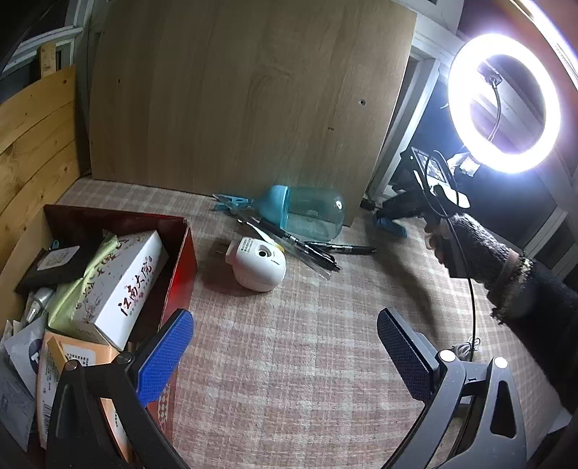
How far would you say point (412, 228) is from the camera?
0.440 metres

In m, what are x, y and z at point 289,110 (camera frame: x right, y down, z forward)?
(0.007, -0.187, 0.275)

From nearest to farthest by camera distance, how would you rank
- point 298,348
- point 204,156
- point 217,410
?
point 217,410
point 298,348
point 204,156

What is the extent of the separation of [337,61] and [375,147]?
0.147 m

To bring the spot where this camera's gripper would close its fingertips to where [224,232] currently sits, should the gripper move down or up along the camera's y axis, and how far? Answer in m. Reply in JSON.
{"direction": "up", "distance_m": 0.049}

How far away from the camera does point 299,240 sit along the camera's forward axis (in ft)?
1.019

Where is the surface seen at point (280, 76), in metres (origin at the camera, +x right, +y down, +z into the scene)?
(-0.006, -0.228, 0.243)

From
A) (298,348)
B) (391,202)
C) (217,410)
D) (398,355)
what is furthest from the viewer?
(391,202)

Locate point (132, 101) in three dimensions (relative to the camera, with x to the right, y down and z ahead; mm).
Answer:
(-238, -220, 235)

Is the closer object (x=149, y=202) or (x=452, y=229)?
(x=452, y=229)

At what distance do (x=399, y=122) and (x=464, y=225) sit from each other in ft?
0.780

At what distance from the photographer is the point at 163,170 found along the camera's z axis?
31.6cm

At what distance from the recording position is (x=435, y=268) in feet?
1.228

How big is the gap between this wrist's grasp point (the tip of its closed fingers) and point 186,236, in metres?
0.113

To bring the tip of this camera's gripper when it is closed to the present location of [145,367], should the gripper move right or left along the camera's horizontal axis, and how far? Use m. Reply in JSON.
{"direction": "left", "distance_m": 0.050}

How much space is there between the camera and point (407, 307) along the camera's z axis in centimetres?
29.8

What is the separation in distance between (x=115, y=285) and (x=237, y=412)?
0.166 meters

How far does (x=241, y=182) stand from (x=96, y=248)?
235mm

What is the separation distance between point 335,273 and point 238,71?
0.322 metres

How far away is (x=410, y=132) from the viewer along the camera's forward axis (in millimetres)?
340

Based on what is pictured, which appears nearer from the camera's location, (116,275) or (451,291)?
(116,275)

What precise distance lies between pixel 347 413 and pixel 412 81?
521 millimetres

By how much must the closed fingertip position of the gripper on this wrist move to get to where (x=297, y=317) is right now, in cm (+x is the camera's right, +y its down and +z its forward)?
(1.7, 5.7, 12.9)

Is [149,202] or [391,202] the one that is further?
[391,202]

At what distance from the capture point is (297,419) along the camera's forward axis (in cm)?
17.7

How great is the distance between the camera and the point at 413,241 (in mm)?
413

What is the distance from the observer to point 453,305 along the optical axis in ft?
1.044
